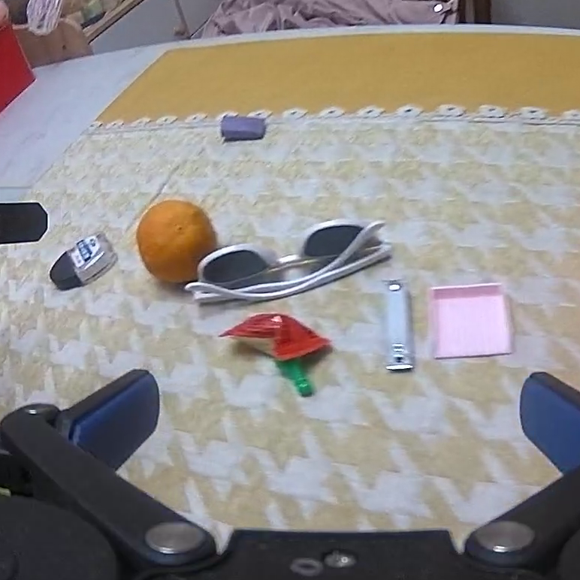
Suppose the red wrapper and the purple eraser were shifted, keeping their distances from the camera, so it looked straight through both. Which would be at the back, the purple eraser or the red wrapper?
Answer: the purple eraser
If this photo were rotated 90 degrees clockwise, would the purple eraser be below or above the pink lid?
Answer: above
If the goal is to get the nail clipper nearer the photo's vertical midline, should I tap its left or right side?
Answer: right
Would it be false to say the purple eraser is to the left of the nail clipper from the camera's view?
Answer: no
Looking from the camera, where would a wedge on the pink lid stop it from drifting sideways into the red wrapper, right or left?
Answer: left
Suppose a cable pulls the purple eraser and the red wrapper toward the lens at the same speed. Does the purple eraser arrive first?
Answer: no
